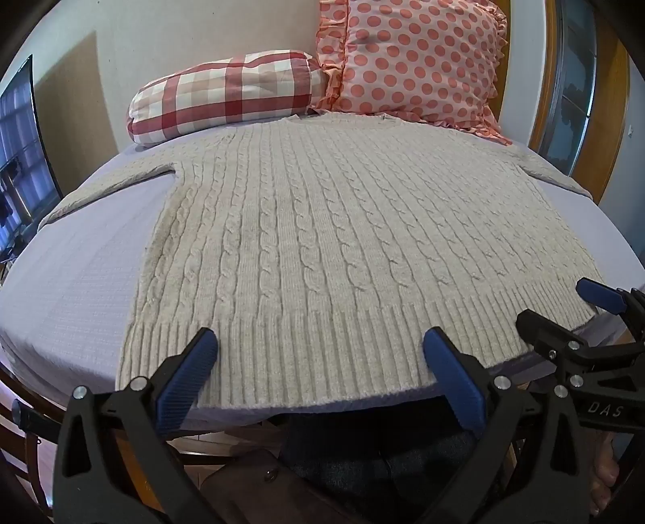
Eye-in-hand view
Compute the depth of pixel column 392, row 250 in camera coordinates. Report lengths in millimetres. Approx. 154 mm
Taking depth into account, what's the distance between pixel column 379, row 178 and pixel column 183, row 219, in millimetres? Approx. 180 mm
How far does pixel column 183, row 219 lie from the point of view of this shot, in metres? Approx. 0.17 m
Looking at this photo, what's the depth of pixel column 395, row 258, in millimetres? Approx. 148 mm
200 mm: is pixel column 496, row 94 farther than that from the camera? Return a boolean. True
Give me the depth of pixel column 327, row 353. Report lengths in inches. Approx. 4 in
